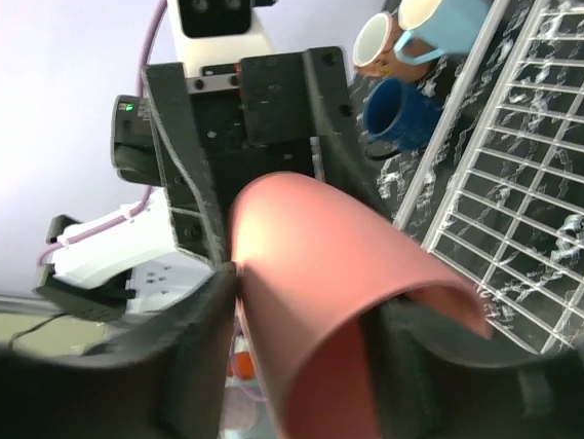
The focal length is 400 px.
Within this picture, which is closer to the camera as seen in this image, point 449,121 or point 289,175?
point 289,175

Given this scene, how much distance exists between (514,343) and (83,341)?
0.77 meters

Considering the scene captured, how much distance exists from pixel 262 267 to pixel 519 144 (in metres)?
0.45

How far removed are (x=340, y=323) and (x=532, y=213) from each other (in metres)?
0.42

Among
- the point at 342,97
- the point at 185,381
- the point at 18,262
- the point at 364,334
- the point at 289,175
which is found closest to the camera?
the point at 185,381

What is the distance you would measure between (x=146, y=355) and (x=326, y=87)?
0.19 meters

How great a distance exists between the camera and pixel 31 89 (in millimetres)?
668

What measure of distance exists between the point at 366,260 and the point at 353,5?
2.701ft

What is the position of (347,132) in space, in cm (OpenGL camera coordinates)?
(2.9, 4.6, -21.2)

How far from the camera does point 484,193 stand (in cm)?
49.1

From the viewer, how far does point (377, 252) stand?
114 mm

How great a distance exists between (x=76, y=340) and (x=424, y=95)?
78.7 cm

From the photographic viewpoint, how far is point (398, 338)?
0.09m

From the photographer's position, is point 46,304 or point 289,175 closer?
point 289,175

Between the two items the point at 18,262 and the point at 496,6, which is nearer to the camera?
the point at 496,6

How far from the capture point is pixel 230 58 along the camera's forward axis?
9.57 inches

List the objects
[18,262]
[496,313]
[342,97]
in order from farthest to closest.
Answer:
[18,262] > [496,313] > [342,97]

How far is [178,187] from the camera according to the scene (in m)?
0.23

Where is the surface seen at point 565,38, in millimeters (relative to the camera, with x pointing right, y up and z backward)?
(309, 205, -440)

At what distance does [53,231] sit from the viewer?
0.46m

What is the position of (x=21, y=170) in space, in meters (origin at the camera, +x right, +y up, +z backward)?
(-0.475, 0.086, -0.709)

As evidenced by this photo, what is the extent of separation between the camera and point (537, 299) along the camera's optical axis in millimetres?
408

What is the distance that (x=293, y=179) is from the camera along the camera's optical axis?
0.17 metres
